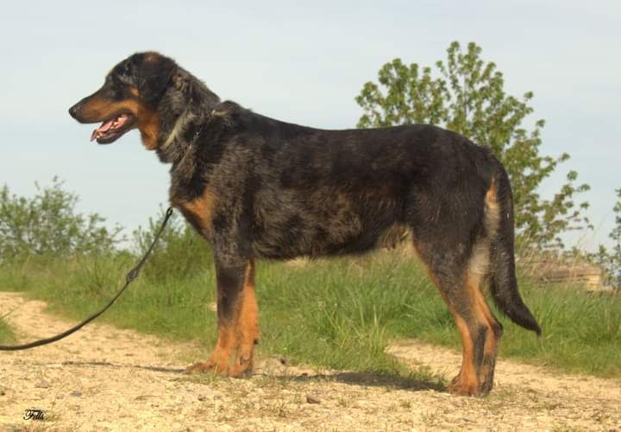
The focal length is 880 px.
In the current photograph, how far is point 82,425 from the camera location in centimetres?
491

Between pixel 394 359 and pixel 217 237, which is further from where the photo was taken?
pixel 394 359

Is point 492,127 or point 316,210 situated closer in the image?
point 316,210

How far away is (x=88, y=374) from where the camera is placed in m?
6.09

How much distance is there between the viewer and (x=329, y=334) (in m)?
9.23

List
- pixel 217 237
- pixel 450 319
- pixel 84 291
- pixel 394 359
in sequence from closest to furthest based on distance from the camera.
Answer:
pixel 217 237, pixel 394 359, pixel 450 319, pixel 84 291

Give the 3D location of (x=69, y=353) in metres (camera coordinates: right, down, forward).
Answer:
(-2.77, 1.58, 10.05)

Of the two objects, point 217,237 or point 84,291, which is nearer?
point 217,237

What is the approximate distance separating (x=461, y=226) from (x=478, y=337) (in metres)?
0.80

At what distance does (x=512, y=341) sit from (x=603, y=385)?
4.39ft

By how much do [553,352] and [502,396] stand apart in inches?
117

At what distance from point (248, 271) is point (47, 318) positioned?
6453 mm

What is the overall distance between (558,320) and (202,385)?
5.62 m

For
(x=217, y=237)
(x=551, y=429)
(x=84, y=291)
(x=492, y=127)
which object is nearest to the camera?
(x=551, y=429)

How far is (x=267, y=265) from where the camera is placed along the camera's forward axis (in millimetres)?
12781

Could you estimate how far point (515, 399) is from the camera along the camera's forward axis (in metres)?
6.66

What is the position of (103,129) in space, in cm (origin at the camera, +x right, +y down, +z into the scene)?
(-157, -66, 666)

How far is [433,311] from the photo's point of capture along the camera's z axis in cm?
1048

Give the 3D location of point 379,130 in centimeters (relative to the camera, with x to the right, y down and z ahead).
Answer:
(52, -65, 659)

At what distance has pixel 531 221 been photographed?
2533 centimetres

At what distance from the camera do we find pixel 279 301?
11.6 m

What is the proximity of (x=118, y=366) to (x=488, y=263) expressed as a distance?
9.82 feet

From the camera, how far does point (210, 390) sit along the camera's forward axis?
5.77 m
